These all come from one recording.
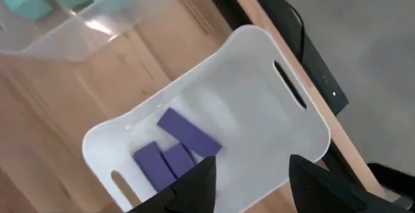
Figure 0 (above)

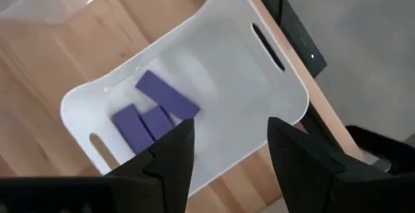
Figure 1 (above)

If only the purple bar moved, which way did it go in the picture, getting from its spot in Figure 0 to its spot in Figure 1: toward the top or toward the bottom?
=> Toward the top.
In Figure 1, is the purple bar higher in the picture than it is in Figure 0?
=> Yes.
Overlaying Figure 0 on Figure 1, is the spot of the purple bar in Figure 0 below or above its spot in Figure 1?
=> Below.
